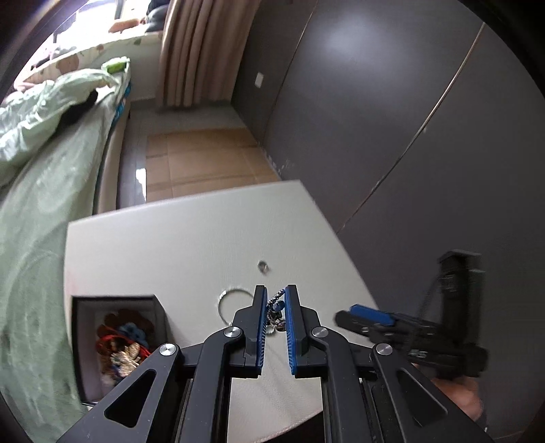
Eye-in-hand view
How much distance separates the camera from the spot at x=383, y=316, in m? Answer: Around 0.218 metres
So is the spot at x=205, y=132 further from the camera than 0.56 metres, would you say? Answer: Yes
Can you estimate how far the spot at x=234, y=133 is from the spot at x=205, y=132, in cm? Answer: Around 19.0 centimetres
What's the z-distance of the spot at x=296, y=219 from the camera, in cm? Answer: Around 34.4 centimetres
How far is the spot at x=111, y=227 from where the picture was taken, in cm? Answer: Around 23.8 centimetres
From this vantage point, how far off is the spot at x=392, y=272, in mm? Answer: Around 608 millimetres
